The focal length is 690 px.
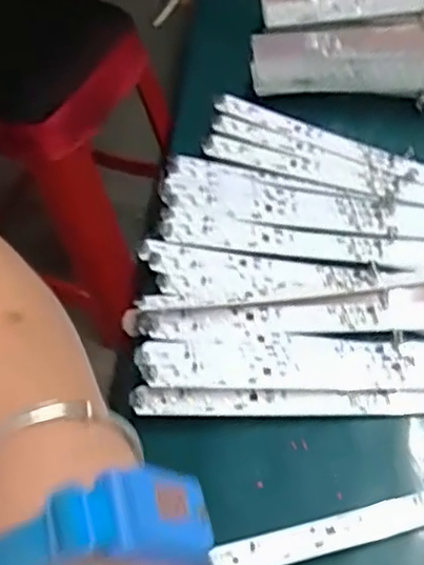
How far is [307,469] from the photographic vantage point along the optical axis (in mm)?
369

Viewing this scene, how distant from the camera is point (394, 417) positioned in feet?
1.267

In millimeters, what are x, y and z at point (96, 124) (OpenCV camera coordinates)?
(-171, -233, 1132)

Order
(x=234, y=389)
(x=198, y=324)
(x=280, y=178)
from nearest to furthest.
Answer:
(x=234, y=389)
(x=198, y=324)
(x=280, y=178)

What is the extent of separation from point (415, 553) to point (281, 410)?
0.110 metres

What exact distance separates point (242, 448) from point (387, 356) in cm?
10.5

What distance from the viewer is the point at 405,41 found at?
553 mm

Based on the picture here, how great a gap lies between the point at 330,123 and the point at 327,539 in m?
0.354

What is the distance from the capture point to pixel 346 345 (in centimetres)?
41.6

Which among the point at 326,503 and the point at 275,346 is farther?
the point at 275,346

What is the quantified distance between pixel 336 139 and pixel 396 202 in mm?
83

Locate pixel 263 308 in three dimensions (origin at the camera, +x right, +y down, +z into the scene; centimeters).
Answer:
(3.3, 1.7, 43.5)

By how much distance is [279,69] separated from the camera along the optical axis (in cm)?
57.7

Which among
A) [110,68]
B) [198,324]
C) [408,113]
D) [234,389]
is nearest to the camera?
[234,389]

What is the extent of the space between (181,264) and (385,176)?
16.7cm

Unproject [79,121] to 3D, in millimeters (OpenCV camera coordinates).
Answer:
(-189, -229, 1095)

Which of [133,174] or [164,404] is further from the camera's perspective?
[133,174]

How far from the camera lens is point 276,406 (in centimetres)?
39.3

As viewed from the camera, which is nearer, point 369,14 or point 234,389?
point 234,389

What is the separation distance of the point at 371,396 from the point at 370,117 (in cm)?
27.5

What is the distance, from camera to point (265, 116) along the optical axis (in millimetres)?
566

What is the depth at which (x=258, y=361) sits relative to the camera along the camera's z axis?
1.307ft

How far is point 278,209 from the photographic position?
0.494m
